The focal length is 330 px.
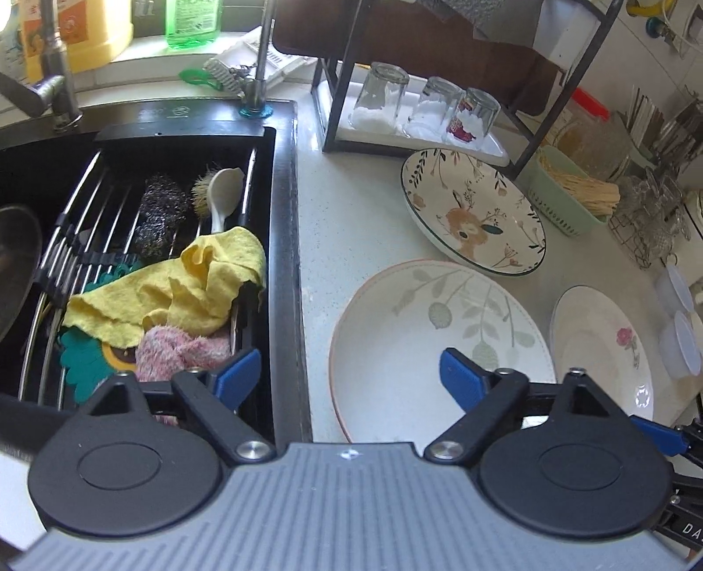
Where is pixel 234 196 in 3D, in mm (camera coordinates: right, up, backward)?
(-138, 93, -362)

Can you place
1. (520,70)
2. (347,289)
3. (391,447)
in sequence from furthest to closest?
(520,70), (347,289), (391,447)

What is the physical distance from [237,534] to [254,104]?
0.434m

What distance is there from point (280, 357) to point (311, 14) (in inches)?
14.12

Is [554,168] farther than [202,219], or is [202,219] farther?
[554,168]

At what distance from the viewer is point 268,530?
0.038 metres

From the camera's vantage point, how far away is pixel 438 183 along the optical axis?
1.220 ft

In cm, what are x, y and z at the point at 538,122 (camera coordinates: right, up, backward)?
(38.3, 31.4, -54.4)

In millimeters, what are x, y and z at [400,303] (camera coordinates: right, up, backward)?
(38, -22, -257)

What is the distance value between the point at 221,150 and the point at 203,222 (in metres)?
0.089

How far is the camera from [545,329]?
11.86 inches

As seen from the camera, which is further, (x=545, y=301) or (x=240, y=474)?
(x=545, y=301)

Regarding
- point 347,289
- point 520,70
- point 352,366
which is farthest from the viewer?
point 520,70

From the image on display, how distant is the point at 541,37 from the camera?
274 millimetres

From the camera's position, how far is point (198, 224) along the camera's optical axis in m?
0.359

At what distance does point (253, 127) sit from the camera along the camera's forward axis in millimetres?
362

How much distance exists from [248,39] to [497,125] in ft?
1.559

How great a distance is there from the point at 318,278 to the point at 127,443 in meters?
0.221

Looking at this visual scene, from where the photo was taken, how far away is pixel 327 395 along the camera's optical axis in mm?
218

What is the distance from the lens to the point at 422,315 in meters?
0.266

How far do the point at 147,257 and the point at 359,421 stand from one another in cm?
28.1

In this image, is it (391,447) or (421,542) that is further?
(391,447)

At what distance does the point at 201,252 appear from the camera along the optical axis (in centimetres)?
27.0
